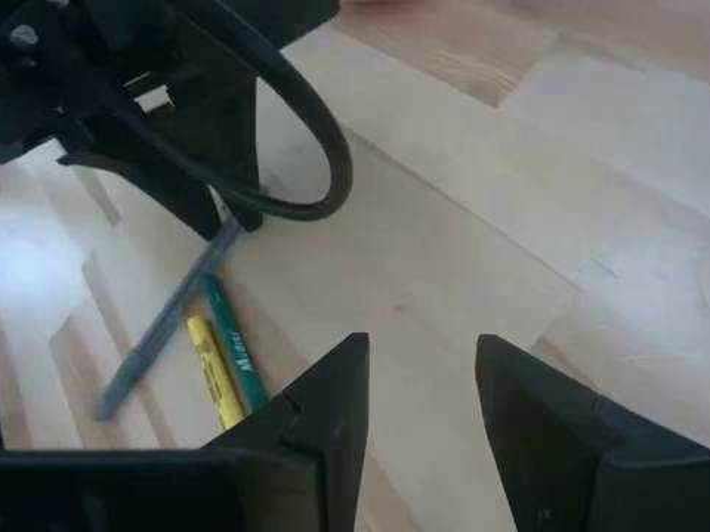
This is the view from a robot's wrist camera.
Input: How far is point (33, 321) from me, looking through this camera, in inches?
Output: 13.0 in
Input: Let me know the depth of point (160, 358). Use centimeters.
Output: 25.7 cm
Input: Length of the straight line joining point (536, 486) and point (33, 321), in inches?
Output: 14.0 in
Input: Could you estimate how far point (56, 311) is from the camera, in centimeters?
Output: 32.2 cm
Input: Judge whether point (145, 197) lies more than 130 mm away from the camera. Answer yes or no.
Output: yes
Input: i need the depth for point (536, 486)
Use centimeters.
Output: 7.4 cm
